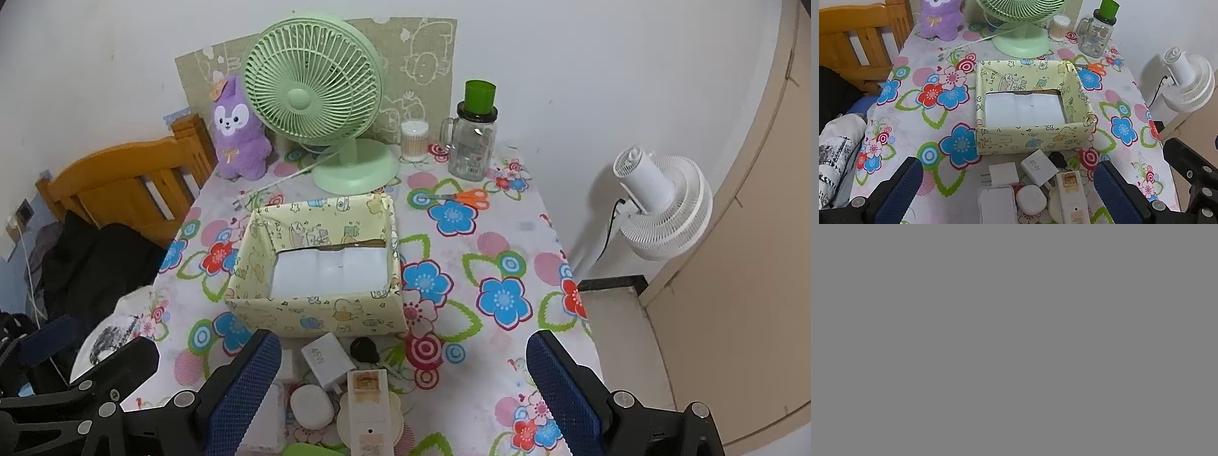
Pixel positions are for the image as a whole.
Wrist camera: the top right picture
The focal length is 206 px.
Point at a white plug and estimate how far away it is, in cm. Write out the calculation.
Pixel: (1003, 173)
Edges: (990, 176), (1018, 172)
Span in the image = √((1018 - 990)² + (176 - 172)²) = 28 px
True span ≈ 4.6 cm
Distance = focal length · true span / span in the image = 206 · 4.6 / 28 = 33.8 cm
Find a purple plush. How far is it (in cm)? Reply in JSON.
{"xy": [941, 4], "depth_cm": 49.6}
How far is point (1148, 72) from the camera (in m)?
0.85
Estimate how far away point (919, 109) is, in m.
0.42
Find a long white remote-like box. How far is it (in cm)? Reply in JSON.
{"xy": [1074, 204], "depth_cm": 29.8}
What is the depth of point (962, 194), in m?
0.32
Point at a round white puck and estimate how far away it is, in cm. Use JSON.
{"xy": [1031, 199], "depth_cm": 31.1}
